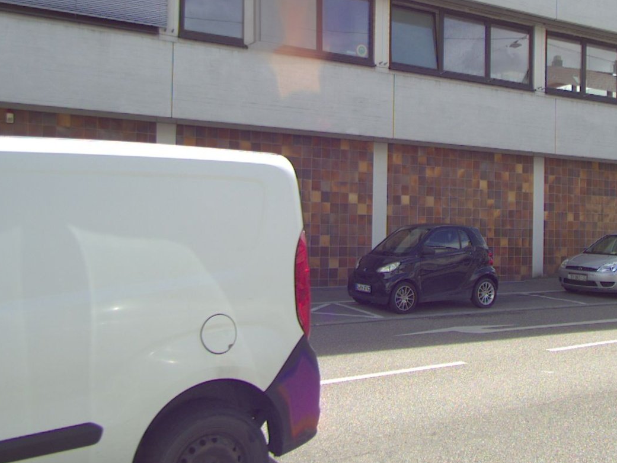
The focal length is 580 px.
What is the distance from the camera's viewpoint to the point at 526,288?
13604mm

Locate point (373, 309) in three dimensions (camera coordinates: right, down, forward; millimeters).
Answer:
(1159, 1302, 10239)

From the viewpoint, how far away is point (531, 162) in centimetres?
1652

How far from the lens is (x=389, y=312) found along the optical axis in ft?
32.5

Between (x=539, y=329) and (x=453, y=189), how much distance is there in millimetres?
7455

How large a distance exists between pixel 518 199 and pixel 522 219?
1.82ft

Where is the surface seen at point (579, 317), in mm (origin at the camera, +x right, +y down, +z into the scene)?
(4426, 1345, 9435)

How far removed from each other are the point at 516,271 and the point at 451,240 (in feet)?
19.5

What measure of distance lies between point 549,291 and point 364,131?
5.51 m

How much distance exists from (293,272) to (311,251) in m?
0.16

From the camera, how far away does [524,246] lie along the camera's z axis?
16436 millimetres

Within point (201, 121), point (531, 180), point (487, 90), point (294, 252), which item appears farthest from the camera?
point (531, 180)

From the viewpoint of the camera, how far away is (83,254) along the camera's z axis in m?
2.49

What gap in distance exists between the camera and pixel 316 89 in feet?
43.1

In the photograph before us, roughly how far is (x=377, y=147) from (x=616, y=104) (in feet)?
26.5

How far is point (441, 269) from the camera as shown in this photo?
1053cm

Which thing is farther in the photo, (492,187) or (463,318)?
(492,187)

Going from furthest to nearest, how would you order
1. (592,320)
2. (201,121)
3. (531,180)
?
(531,180)
(201,121)
(592,320)

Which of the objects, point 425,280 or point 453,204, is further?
point 453,204

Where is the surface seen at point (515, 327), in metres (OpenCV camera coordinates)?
(3.09, 1.37, 8.64)

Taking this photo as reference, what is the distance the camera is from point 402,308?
10295mm

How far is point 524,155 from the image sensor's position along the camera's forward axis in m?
16.4

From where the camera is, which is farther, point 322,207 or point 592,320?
point 592,320
